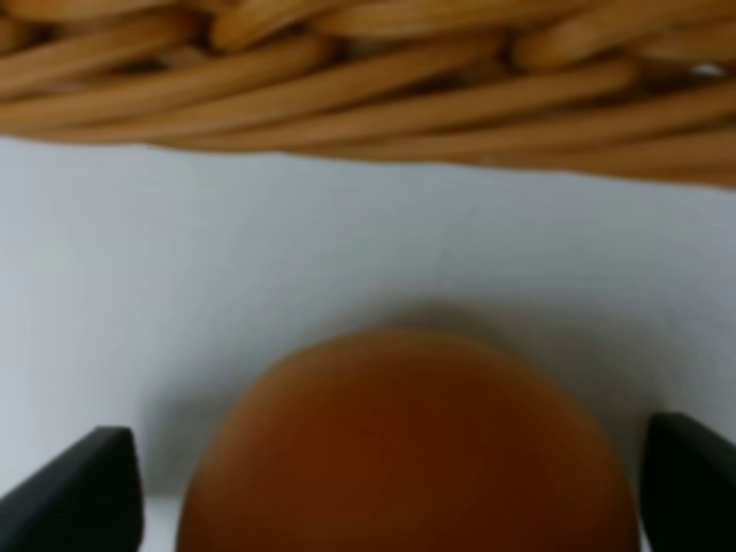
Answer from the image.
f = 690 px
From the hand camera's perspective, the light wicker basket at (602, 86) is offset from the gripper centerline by 2.4 inches up.
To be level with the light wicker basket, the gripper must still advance 0.6 inches.
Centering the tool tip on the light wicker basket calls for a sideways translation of 1.3 inches right.
